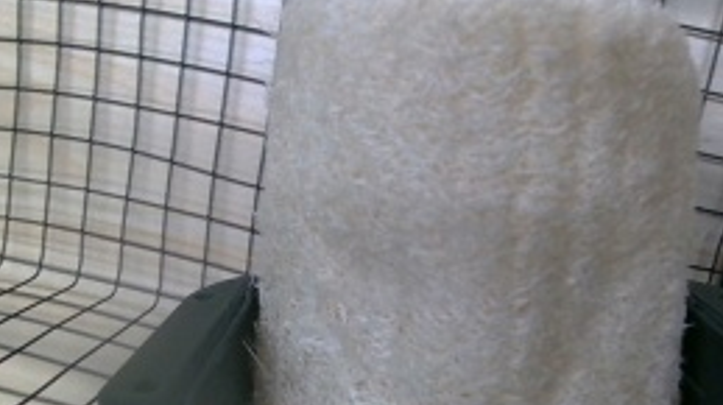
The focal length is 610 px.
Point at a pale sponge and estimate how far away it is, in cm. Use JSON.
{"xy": [475, 199], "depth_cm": 6.7}
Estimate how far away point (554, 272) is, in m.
0.069
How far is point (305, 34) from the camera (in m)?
0.072
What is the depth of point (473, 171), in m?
0.067
